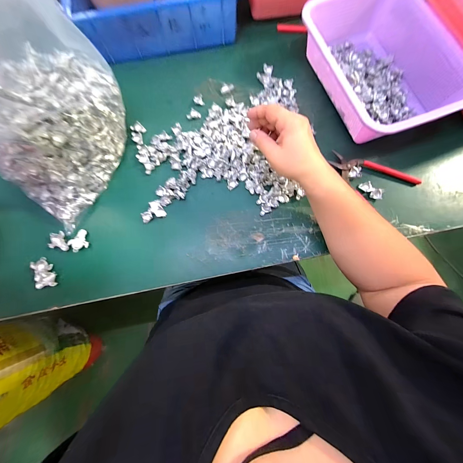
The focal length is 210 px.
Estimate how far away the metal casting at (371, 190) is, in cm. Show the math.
Edge pixels: (360, 183), (382, 198)
Real span ≈ 4.4 cm
Span in the image = √((382 - 360)² + (198 - 183)²) = 27 px
Depth = focal length × real span / span in the image = 210 × 4.4 / 27 = 34.2 cm
